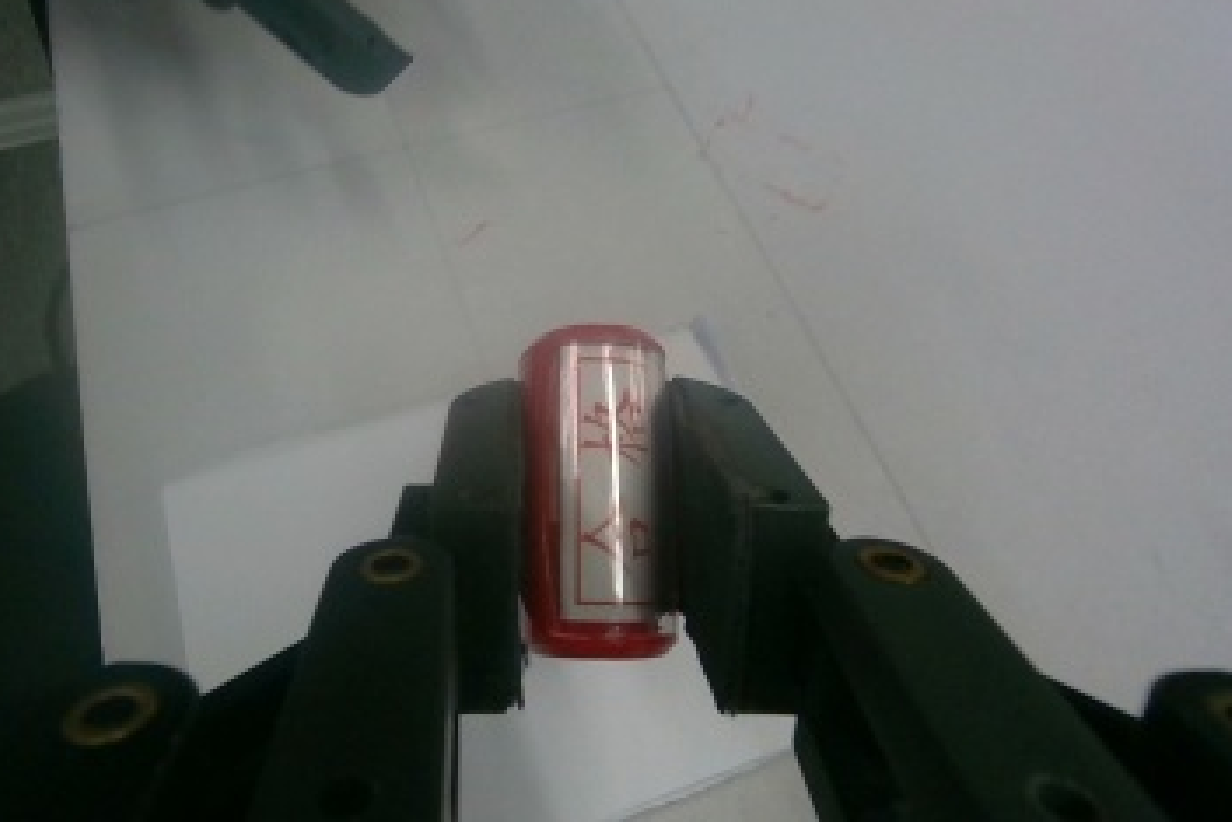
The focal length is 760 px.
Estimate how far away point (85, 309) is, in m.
0.217
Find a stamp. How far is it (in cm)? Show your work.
Position in the image: (593, 491)
Edges: (594, 326), (599, 655)
Size in the image = √((599 - 594)² + (655 - 326)²) = 329 px
Actual size ≈ 4.4 cm
Distance = focal length · actual size / size in the image = 760 · 4.4 / 329 = 10.2 cm
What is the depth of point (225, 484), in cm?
19.4
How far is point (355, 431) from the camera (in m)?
0.201
